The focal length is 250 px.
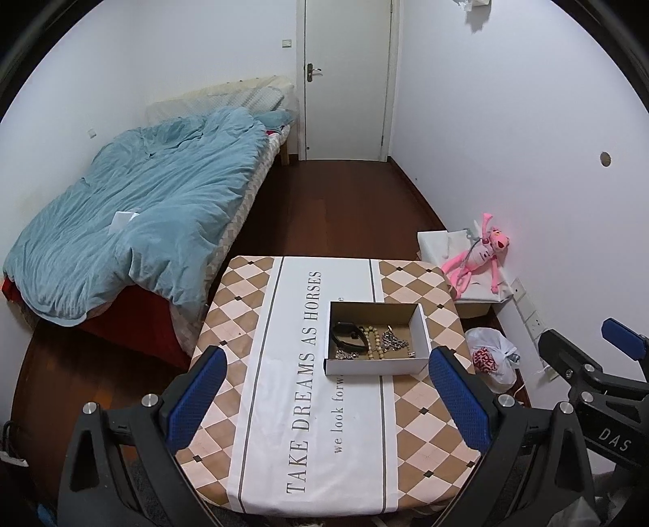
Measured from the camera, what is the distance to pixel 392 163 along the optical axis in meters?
2.35

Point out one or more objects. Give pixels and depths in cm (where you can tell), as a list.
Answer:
- closed door (345, 77): 177.9 cm
- white cardboard box (422, 328): 42.9 cm
- blue duvet (142, 211)
- patterned table (308, 425): 35.9 cm
- white plastic bag (492, 357): 69.6 cm
- black watch band (348, 336)

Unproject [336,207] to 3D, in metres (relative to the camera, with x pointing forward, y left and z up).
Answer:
(1.727, -0.075, 0.484)

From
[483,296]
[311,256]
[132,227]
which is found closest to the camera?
[132,227]

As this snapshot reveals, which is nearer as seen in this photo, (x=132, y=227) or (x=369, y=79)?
(x=132, y=227)

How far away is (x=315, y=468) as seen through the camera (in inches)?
12.04

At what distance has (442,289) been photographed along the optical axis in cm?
57.8

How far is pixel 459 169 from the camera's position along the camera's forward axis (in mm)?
1171

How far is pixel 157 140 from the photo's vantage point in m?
1.44

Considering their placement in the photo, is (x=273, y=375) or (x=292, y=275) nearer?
(x=273, y=375)

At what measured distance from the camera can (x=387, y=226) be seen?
5.205 ft

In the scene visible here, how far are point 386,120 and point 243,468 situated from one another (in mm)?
2715

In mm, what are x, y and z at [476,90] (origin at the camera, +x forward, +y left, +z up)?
(829, -772, 946)

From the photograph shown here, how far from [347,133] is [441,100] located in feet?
3.94

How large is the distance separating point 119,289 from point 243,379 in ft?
1.29

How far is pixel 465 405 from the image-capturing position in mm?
73

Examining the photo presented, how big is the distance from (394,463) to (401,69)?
265.2 cm

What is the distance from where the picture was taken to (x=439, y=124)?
1283 mm
